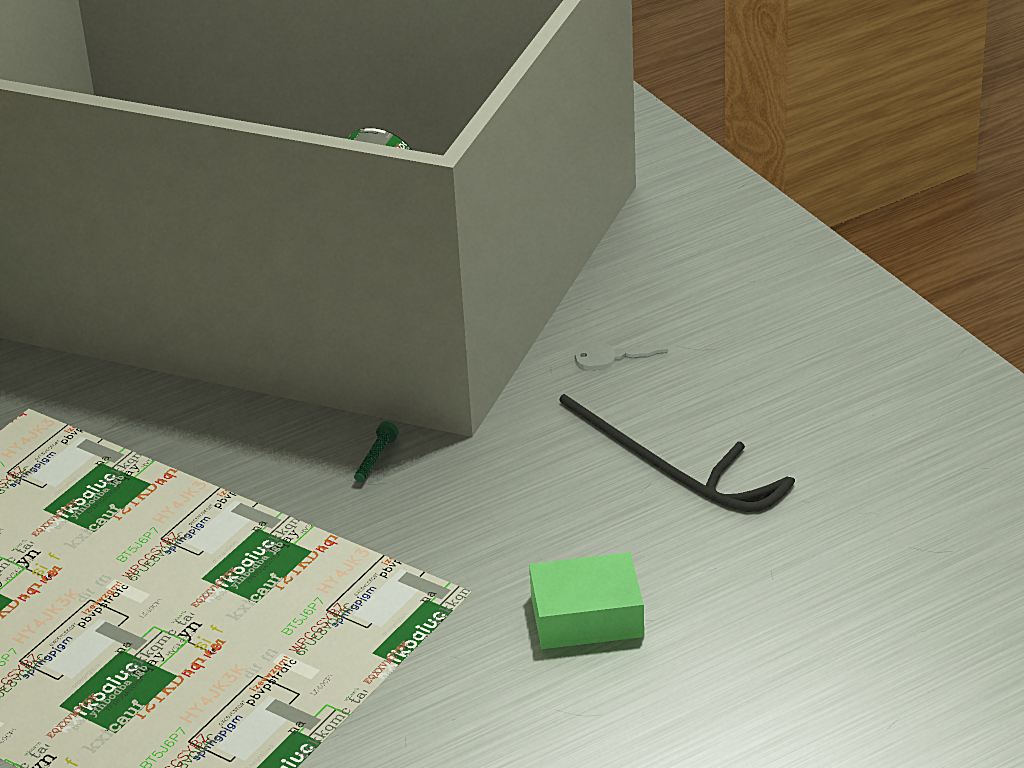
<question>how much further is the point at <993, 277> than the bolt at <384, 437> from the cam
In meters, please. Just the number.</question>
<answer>1.62</answer>
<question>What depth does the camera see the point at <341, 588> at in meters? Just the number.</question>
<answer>1.30</answer>
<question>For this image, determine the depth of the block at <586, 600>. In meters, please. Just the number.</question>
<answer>1.26</answer>
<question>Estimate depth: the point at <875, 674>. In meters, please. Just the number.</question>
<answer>1.24</answer>
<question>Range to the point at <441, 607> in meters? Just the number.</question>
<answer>1.29</answer>
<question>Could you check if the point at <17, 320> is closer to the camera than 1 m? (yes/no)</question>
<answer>No</answer>
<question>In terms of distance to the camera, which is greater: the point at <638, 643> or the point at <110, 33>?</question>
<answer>point at <110, 33></answer>
